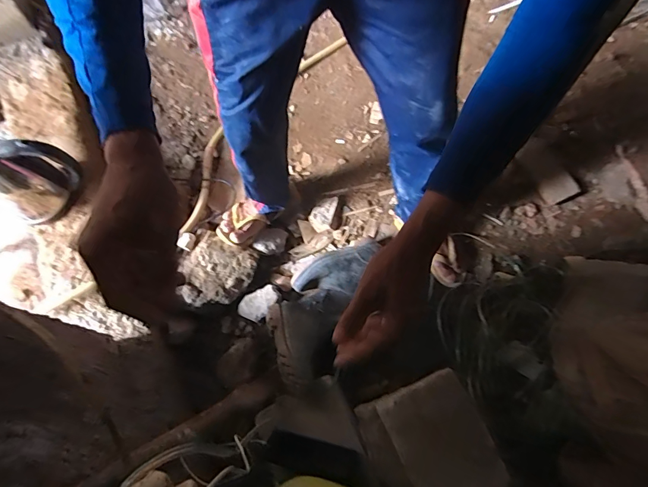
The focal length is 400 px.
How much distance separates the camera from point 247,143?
0.720m

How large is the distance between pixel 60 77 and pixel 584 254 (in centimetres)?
156.2

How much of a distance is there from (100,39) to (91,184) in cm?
81.7

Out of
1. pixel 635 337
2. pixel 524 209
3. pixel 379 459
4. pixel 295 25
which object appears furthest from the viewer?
pixel 524 209

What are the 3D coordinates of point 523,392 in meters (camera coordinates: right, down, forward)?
(0.499, 0.373, 1.003)

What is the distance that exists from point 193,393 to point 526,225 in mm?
994

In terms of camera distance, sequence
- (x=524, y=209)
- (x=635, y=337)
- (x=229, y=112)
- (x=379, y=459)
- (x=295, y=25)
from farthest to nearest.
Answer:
(x=524, y=209) > (x=635, y=337) > (x=379, y=459) > (x=229, y=112) > (x=295, y=25)

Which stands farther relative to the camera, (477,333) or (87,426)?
(477,333)

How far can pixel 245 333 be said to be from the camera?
1.072 meters

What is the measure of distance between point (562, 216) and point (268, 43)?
0.997m

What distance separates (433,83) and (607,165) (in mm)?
903

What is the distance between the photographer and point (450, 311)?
3.426 feet

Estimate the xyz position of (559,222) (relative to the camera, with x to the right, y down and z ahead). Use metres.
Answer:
(0.682, -0.059, 1.162)

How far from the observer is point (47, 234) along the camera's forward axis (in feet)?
3.234

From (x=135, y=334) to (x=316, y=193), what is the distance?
61.1 cm

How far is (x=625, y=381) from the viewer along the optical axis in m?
0.878

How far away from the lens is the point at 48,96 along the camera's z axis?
113.4 cm

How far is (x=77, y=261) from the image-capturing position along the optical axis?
37.61 inches

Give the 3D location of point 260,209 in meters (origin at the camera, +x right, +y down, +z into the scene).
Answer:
(-0.169, -0.090, 1.070)

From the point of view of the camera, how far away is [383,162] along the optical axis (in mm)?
1235

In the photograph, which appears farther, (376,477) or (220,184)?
(220,184)

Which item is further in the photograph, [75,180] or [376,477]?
[75,180]

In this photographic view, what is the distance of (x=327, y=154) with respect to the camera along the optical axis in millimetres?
1264
